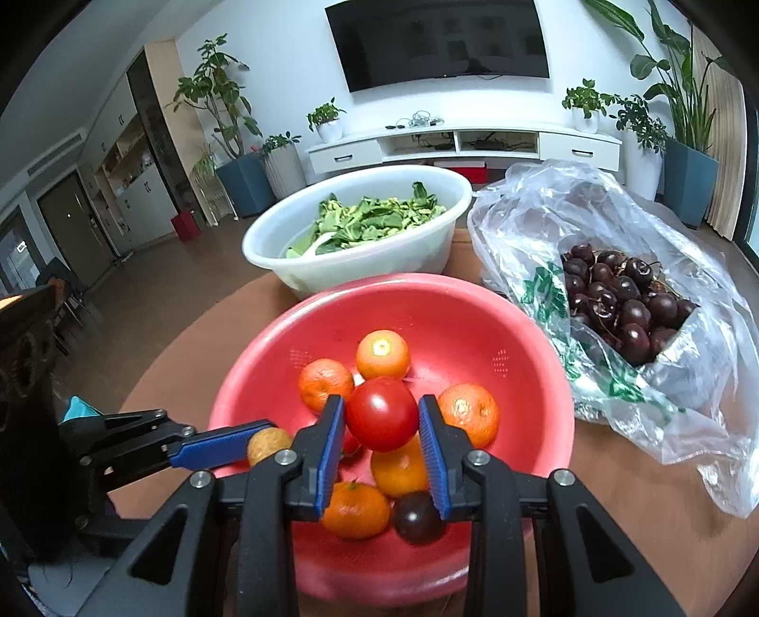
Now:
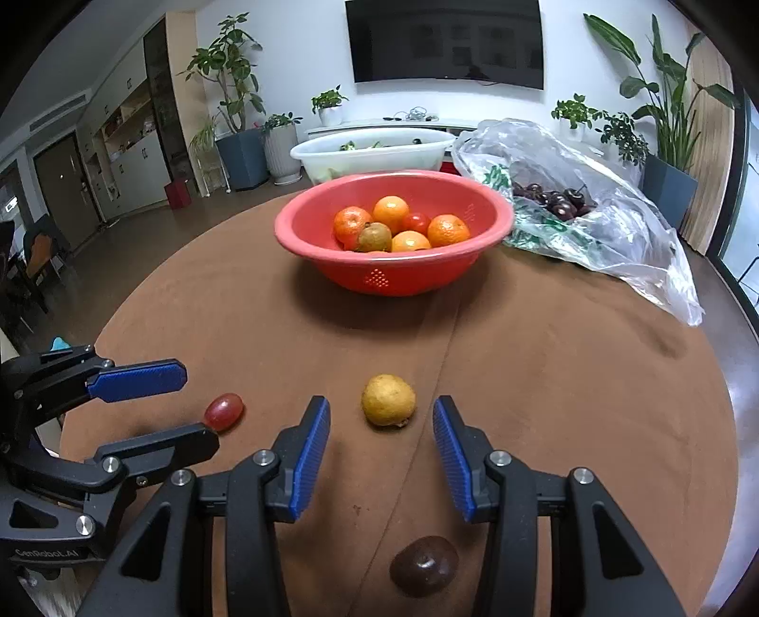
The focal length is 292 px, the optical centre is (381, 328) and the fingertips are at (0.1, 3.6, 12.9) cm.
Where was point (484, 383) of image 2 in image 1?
out of view
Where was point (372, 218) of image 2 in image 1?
[358, 369]
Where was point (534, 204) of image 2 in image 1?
[598, 340]
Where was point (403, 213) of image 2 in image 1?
[400, 364]
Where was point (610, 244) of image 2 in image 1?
[693, 402]
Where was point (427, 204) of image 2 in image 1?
[435, 332]
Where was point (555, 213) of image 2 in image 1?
[624, 346]
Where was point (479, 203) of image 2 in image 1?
[515, 354]
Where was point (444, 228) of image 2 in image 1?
[460, 412]
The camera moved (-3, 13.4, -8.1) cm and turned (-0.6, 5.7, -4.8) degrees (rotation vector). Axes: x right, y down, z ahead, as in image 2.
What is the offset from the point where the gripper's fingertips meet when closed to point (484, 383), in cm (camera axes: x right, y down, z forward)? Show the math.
In image 1: out of view, so can't triangulate
Depth ~ 16.1 cm
Right of the camera ~ 6.1 cm
Down from the camera ~ 3.2 cm
From the fingertips = (right, down, depth) - fingertips = (6.1, 3.2, 16.1) - (0.1, 3.6, 12.9) = (6.0, -0.4, 3.2) cm
Would closing now pinch that exact spot? no
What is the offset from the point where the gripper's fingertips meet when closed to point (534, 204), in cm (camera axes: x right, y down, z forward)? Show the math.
In image 1: (598, 340)
Lens distortion: too large to triangulate
Depth ~ 22.7 cm
Right of the camera ~ 14.3 cm
Down from the camera ~ -11.6 cm
From the fingertips = (right, down, depth) - fingertips = (14.3, -11.6, 22.7) - (0.1, 3.6, 12.9) = (14.2, -15.2, 9.8) cm
Would closing now pinch that exact spot? no
